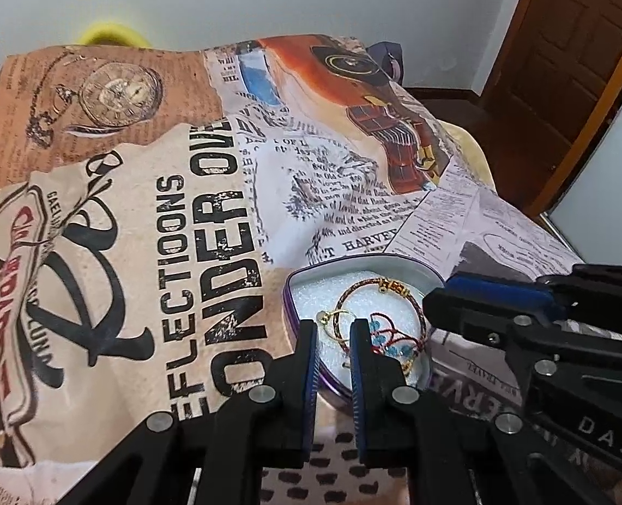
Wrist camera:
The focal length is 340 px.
point (x=499, y=154) depth (from camera): 1.546 metres
point (x=399, y=419) observed depth: 0.072 metres
further back: point (x=142, y=364) or point (x=350, y=238): point (x=350, y=238)
estimated depth of point (x=267, y=162): 0.283 metres
est. distance point (x=350, y=238) to point (x=142, y=364): 0.178 metres
distance between point (x=399, y=419) and point (x=499, y=154): 1.863 metres
point (x=406, y=200) depth from viewpoint: 0.308 metres
depth reading for point (x=514, y=185): 1.387 metres
